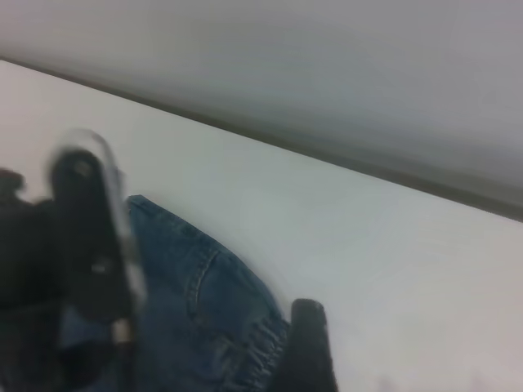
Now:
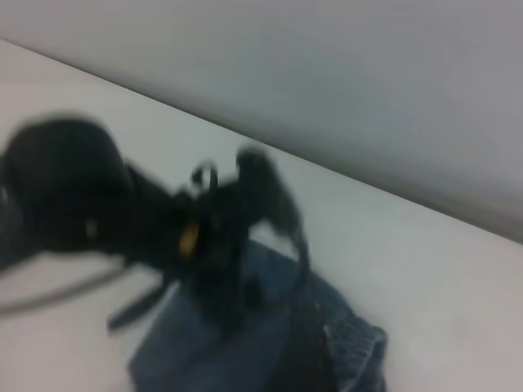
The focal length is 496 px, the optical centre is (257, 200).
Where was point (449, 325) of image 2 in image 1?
[407, 320]
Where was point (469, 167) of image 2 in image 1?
[415, 114]
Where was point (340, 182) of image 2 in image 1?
[263, 150]
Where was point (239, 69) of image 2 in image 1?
[115, 17]
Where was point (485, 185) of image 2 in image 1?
[438, 136]
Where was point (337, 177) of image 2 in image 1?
[259, 144]
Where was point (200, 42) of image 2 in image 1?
out of view
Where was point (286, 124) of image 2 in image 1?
[191, 83]
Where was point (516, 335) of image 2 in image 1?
[490, 324]
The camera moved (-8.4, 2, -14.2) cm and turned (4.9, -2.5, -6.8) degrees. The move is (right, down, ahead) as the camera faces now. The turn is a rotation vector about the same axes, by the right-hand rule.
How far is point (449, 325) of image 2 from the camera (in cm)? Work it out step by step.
Same point in image 1: (407, 320)
Lens distortion: small
Corrected for the turn = (407, 320) rotated by (-4.9, 2.5, 6.8) degrees = (417, 387)
Shift in y = 387 − 325 = 62 px
Pixels from centre = 387 − 200 = 187 px
Depth = (focal length × move down − pixels from centre × move ahead) ÷ shift = (496 × 2 − 187 × (-14.2)) ÷ 62 = (992 − (-2655.4)) ÷ 62 = 3647.4 ÷ 62 = 58.8 cm
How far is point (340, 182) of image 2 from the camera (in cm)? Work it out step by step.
Same point in image 1: (263, 150)
Lens distortion: small
Corrected for the turn = (263, 150) rotated by (-4.9, 2.5, 6.8) degrees = (288, 195)
Shift in x = 288 − 340 = -52 px
Pixels from centre = 288 − 257 = 31 px
Depth = (focal length × move right − pixels from centre × move ahead) ÷ shift = (496 × (-8.4) − 31 × (-14.2)) ÷ (-52) = (-4166.4 − (-440.2)) ÷ (-52) = -3726.2 ÷ (-52) = 71.7 cm
